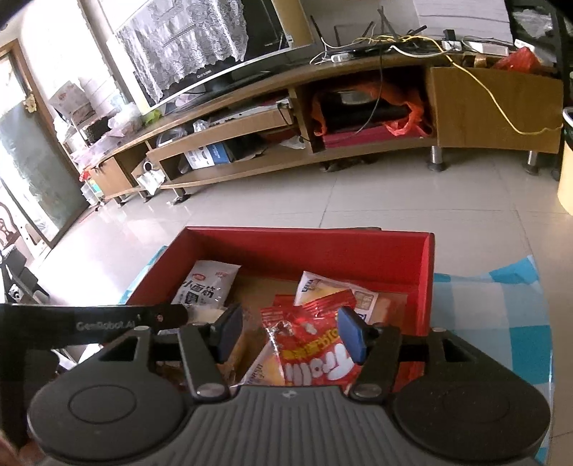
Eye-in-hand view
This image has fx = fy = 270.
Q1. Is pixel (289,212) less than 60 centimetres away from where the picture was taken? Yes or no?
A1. No.

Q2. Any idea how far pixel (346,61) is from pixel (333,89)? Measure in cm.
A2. 10

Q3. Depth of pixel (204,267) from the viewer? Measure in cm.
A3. 32

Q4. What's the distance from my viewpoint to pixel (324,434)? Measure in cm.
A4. 4

